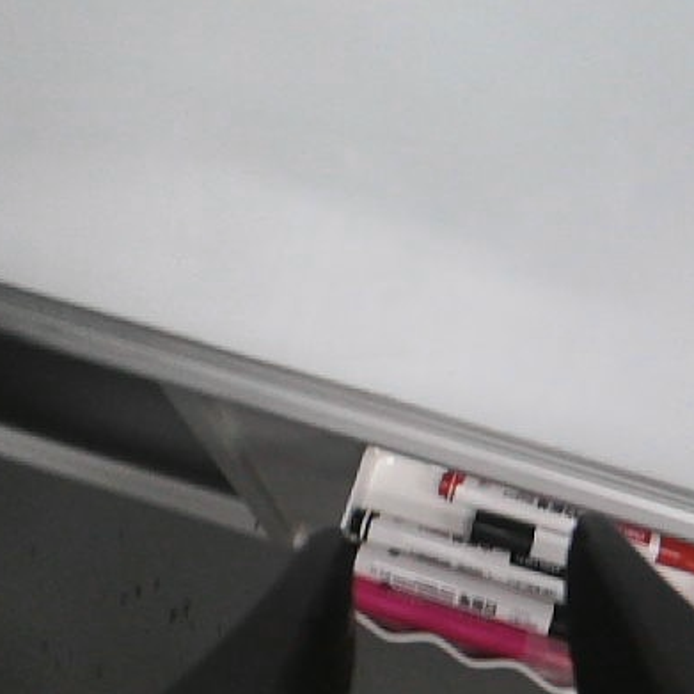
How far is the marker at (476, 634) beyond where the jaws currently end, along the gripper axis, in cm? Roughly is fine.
25 cm.

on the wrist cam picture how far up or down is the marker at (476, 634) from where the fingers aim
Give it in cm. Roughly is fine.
Down: 21 cm.

